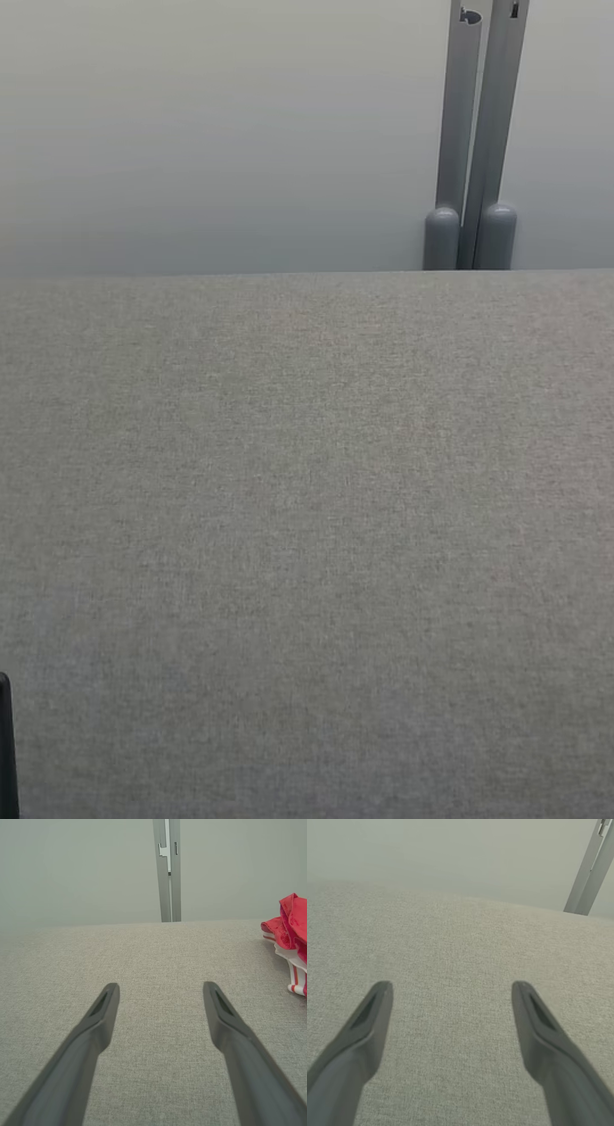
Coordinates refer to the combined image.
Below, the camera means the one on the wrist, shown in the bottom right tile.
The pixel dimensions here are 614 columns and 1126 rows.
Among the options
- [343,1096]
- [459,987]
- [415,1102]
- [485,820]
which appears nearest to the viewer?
[343,1096]

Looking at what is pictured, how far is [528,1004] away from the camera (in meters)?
0.093

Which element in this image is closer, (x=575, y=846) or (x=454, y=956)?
(x=454, y=956)

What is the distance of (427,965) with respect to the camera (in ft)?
1.005

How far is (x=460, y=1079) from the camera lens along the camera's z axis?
0.701 feet

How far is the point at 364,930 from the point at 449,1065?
0.678ft

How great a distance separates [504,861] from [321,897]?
497 millimetres

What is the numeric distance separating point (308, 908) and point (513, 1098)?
347 mm

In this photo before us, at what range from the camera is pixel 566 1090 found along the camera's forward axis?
0.069 meters

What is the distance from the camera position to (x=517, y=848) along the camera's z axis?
748 mm

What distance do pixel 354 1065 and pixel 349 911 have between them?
35.5cm

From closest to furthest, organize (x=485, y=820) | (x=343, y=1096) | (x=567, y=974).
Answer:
(x=343, y=1096) → (x=567, y=974) → (x=485, y=820)

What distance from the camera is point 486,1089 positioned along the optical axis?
0.693 feet

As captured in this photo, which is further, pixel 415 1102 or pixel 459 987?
pixel 459 987

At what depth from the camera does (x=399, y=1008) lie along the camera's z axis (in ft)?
0.830

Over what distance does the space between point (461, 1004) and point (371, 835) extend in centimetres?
63.2

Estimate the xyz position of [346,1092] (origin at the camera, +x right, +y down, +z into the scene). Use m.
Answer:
(-0.027, 0.029, 0.069)

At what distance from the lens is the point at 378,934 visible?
346 mm

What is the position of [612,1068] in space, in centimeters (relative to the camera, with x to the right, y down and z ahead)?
(12.2, 7.7, 24.2)

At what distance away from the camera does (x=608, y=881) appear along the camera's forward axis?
79.9 centimetres

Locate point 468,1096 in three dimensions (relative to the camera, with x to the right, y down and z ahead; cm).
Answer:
(0.5, 8.6, 20.5)

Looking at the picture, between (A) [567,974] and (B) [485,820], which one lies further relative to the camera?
(B) [485,820]

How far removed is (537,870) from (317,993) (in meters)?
0.681
